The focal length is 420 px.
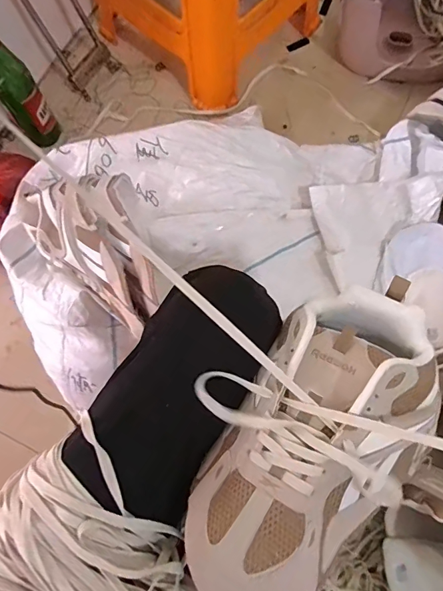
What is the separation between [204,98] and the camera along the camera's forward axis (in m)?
0.861

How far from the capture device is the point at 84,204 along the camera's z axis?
1.782ft

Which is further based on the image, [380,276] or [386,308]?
[380,276]

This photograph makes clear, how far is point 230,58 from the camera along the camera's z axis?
2.569 ft

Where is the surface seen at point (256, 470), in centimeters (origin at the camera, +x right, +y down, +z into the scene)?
(2.7, 13.1, 31.2)

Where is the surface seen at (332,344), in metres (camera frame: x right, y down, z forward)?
(0.092, 0.041, 0.345)

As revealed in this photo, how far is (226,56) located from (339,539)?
77.7 cm

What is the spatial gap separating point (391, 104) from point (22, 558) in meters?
0.974

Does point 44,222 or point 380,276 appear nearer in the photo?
point 44,222

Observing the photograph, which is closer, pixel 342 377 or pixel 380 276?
pixel 342 377

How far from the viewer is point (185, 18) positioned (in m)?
0.732

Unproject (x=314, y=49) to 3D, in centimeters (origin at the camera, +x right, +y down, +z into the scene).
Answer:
(20.5, -53.8, 93.1)

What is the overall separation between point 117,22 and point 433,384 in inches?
38.64

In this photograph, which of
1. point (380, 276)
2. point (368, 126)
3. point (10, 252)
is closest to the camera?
point (10, 252)

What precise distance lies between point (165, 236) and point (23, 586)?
0.506 m

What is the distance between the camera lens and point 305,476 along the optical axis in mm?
303

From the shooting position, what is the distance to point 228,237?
0.684 m

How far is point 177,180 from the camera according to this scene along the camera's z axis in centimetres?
72.7

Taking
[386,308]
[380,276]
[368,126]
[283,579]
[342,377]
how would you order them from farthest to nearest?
[368,126] → [380,276] → [386,308] → [342,377] → [283,579]

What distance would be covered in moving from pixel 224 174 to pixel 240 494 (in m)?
0.543

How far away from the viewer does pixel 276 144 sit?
2.574 ft

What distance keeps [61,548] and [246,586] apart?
14.3 centimetres

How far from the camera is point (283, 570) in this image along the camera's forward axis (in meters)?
0.286
